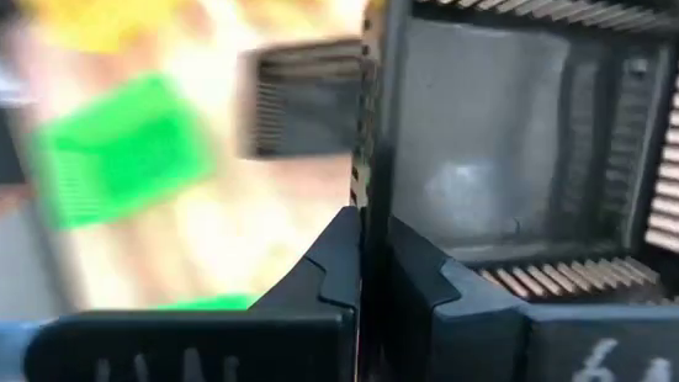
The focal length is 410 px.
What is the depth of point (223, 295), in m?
0.401
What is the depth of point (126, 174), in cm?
44.2
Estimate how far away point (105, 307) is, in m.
0.416
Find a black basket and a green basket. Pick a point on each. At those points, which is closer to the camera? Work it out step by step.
Black basket: at (481, 199), depth ≈ 20.1 cm
Green basket: at (126, 150), depth ≈ 44.7 cm
Compare the depths: 20.1 < 44.7
Closer to the camera: black basket
